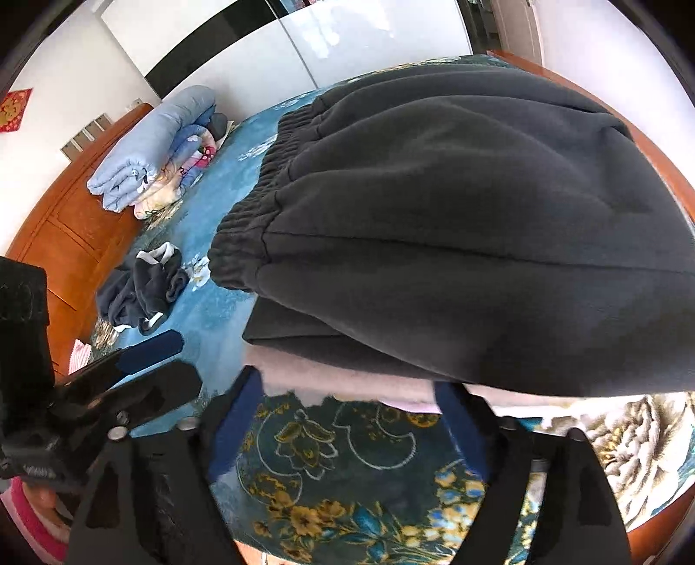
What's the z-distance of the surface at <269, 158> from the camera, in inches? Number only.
5.4
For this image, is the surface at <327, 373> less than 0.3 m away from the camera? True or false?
True
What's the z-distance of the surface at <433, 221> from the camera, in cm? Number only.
7.7
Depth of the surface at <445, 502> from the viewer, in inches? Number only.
7.2
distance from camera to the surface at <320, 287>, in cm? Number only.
9.5
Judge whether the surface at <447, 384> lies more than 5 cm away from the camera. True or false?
True
